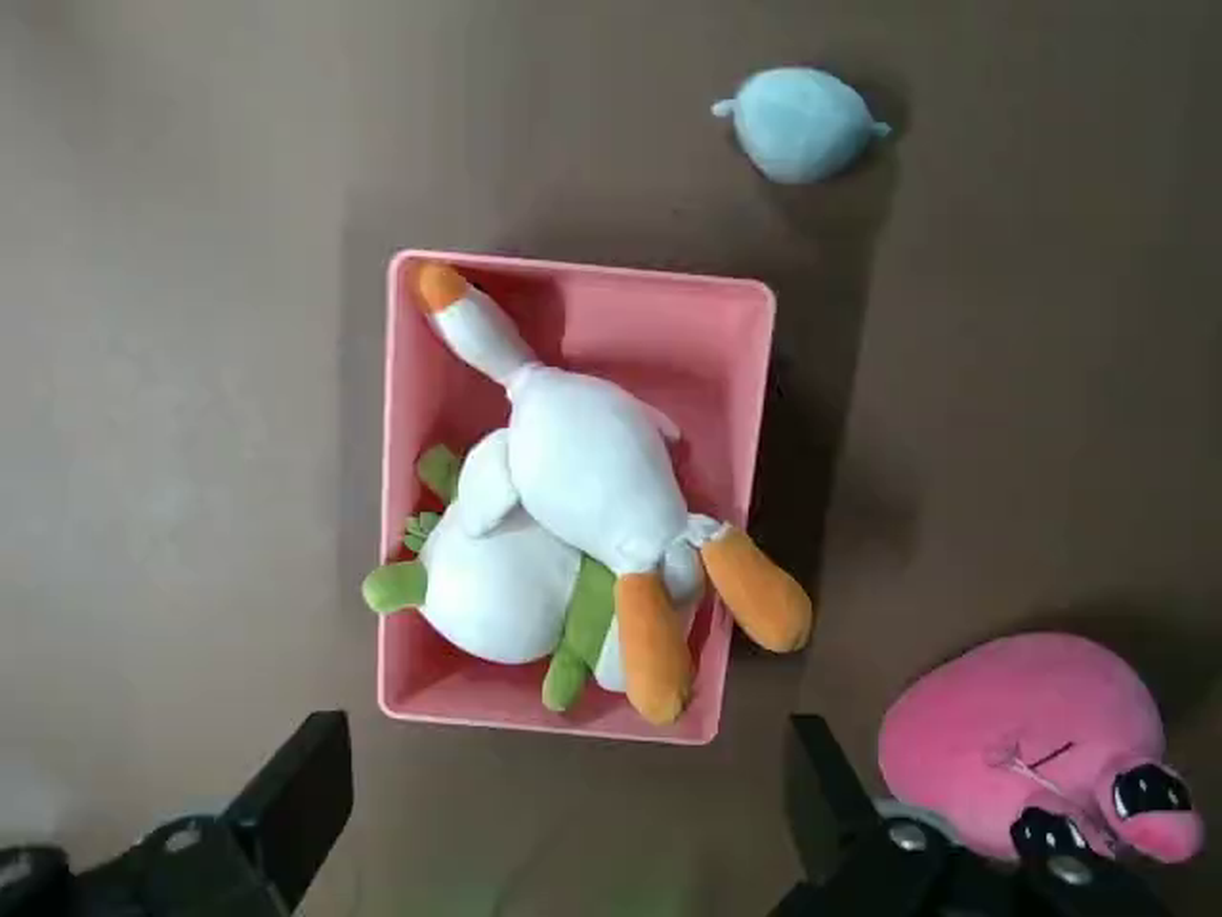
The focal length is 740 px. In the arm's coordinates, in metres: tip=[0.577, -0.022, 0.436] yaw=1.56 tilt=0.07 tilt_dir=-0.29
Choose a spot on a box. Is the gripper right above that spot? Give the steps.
Box: at (680, 339)
Going straight down, the gripper lands at: (611, 458)
Error right in the picture ≈ 0.050 m
Error up in the picture ≈ 0.072 m
Picture right, in the arm's axes = (cos(yaw), sin(yaw)) = (cos(1.56), sin(1.56)) = (0.011, 1.000)
Picture up, in the arm's axes = (-sin(yaw), cos(yaw)) = (-1.000, 0.011)
Move = error right * picture right + error up * picture up = 0.050 * (0.011, 1.000) + 0.072 * (-1.000, 0.011) = (-0.071, 0.051) m
Target = tip + move = (0.577, -0.022) + (-0.071, 0.051) = (0.506, 0.029) m
Length of the move = sqrt((-0.071)^2 + 0.051^2) = 0.087 m
Lined up (within 0.02 m)? 0.087 >= 0.02, so no
